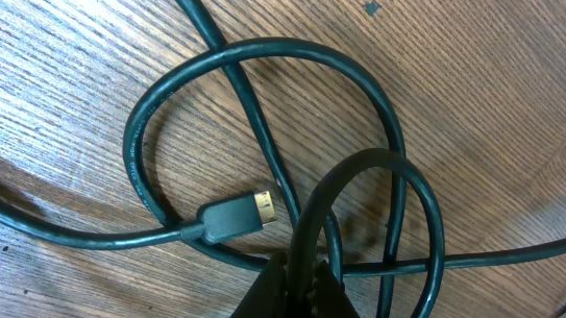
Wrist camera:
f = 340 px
Q: Where along the depth axis is the spot at pixel 48,303, counting from the camera? Reply in plain English.
A: Around 13.4 centimetres.
Q: Where along the depth axis is the spot at pixel 467,291, counting from the camera? Reply in plain English.
A: Around 18.2 centimetres.
Q: Where along the depth axis is the spot at pixel 326,114, counting from the camera? Reply in plain English.
A: Around 12.9 centimetres.
Q: Where along the depth axis is the spot at pixel 325,186, counting from the camera? Reply in plain English.
A: Around 9.0 centimetres.
Q: Where along the depth axis is the spot at pixel 374,196, counting from the camera? Reply in plain English.
A: Around 14.7 centimetres.
Q: Where along the depth axis is the spot at pixel 502,57, counting from the camera? Reply in plain English.
A: Around 13.5 centimetres.
Q: The spot at pixel 502,57 and the spot at pixel 325,186: distance? Reply in plain English.
A: I'd say 10.6 centimetres.
Q: Camera distance of the spot at pixel 559,249? Reply in plain English.
A: I'd estimate 16.8 centimetres.
